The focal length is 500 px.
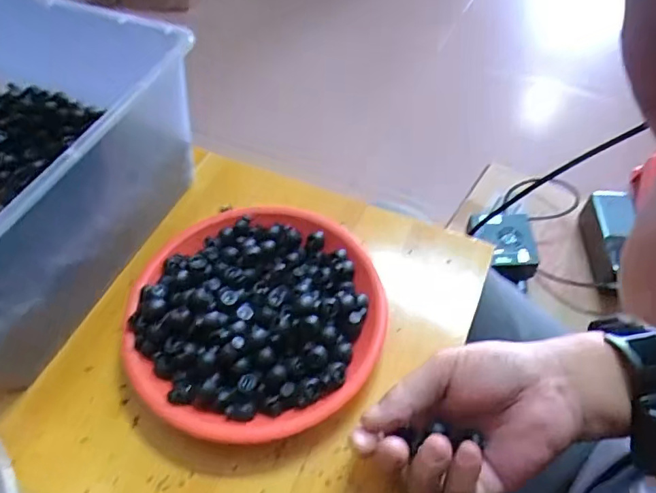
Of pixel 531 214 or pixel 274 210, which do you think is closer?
pixel 274 210

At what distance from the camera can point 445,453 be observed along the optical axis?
27.8 cm

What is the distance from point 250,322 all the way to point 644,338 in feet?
0.852

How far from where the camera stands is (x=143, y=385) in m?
0.347

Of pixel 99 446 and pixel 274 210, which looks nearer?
pixel 99 446

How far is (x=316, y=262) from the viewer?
41.8 cm

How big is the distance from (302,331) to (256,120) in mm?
1610

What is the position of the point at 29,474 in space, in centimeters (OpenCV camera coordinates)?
(-20.0, 15.3, 33.5)

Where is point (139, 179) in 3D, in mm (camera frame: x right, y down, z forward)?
(-160, -57, 424)

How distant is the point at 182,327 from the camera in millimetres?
361

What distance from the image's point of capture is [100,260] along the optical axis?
1.299 ft

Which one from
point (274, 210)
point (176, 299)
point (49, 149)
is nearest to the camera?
point (176, 299)

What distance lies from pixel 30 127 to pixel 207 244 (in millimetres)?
224

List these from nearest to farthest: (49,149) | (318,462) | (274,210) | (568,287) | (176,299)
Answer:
(318,462) < (176,299) < (274,210) < (49,149) < (568,287)

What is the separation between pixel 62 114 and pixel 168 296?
23.8 cm

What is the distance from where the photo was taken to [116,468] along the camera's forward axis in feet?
1.113

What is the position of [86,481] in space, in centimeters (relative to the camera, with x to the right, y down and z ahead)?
(-16.1, 15.7, 33.4)

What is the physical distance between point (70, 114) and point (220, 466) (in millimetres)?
359

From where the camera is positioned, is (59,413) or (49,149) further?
(49,149)

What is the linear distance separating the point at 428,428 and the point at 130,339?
21.8cm

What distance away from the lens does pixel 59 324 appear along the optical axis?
396 mm

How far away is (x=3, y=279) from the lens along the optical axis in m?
0.341

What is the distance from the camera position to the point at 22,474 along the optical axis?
33.5cm
